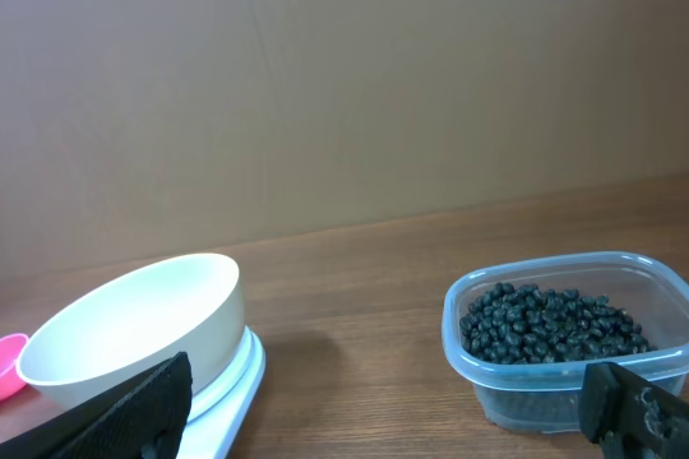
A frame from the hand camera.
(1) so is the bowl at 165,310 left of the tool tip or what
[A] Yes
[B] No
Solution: A
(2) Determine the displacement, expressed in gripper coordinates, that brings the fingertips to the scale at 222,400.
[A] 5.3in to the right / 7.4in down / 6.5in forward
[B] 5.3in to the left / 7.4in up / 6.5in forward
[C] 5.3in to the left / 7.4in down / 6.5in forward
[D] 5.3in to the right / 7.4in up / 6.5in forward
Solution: C
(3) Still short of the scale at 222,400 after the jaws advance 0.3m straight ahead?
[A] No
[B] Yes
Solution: A
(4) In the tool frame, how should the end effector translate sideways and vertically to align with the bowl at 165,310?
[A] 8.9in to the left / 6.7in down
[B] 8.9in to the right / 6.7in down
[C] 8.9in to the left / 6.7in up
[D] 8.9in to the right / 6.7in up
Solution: A
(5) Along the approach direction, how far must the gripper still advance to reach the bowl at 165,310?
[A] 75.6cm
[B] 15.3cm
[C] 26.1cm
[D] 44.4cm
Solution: C
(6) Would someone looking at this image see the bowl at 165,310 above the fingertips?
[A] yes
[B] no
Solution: A
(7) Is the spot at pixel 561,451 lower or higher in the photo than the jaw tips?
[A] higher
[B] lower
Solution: B
